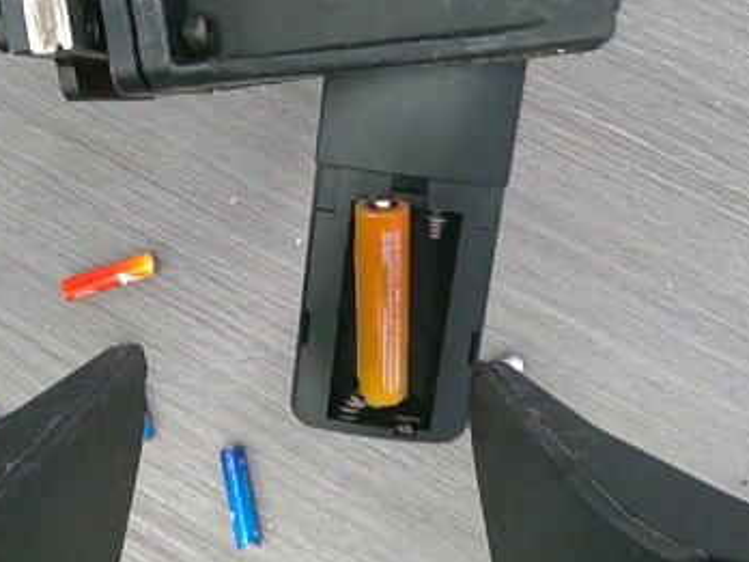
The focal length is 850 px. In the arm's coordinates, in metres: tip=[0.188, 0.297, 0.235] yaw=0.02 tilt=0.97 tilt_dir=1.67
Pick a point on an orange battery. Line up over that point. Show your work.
Orange battery: at (382, 218)
Where the gripper would land: (318, 371)
Gap right in the picture ≈ 0.014 m
Gap up in the picture ≈ 0.029 m
Picture right, in the arm's axes = (cos(yaw), sin(yaw)) = (cos(0.02), sin(0.02)) = (1.000, 0.020)
Picture up, in the arm's axes = (-sin(yaw), cos(yaw)) = (-0.020, 1.000)
Move = gap right × picture right + gap up × picture up = 0.014 × (1.000, 0.020) + 0.029 × (-0.020, 1.000) = (0.013, 0.029) m
Target = tip + move = (0.188, 0.297) + (0.013, 0.029) = (0.201, 0.326) m
Distance to move = √(0.013² + 0.029²) = 0.032 m
Lined up before the move (within 0.02 m)? 0.032 ≥ 0.02, so no
